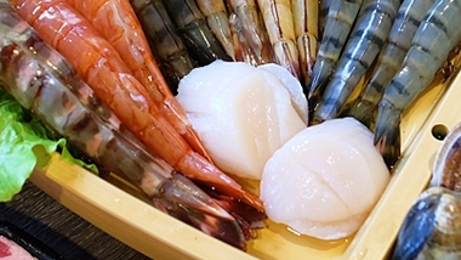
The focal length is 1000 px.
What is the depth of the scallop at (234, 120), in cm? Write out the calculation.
Edges: (179, 102), (307, 102)
Real span ~ 5.1 cm
Apparent span = 307 - 179 = 128 px
Distance from the camera = focal length * real span / apparent span = 1000 * 5.1 / 128 = 39.8 cm
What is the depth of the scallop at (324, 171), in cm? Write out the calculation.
Edges: (261, 179), (389, 179)
Real span ~ 4.9 cm
Apparent span = 389 - 261 = 128 px
Distance from the camera = focal length * real span / apparent span = 1000 * 4.9 / 128 = 38.3 cm
